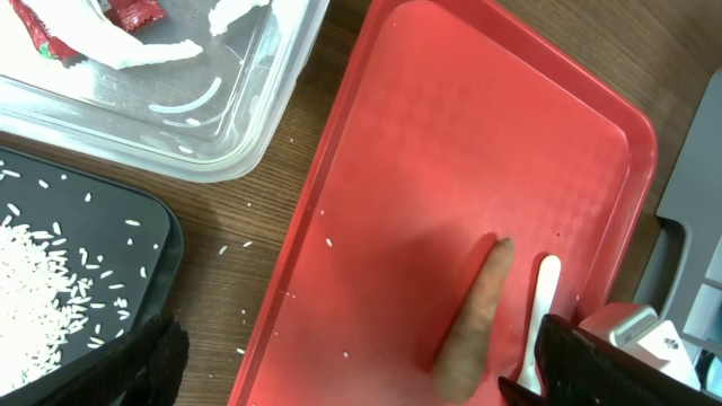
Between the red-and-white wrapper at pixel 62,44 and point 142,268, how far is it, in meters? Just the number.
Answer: 0.114
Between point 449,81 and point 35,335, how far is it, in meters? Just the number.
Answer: 0.281
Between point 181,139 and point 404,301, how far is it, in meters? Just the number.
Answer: 0.181
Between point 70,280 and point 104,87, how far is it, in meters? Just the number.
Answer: 0.100
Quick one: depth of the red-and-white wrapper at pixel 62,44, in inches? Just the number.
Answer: 6.3
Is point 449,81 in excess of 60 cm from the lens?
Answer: No.
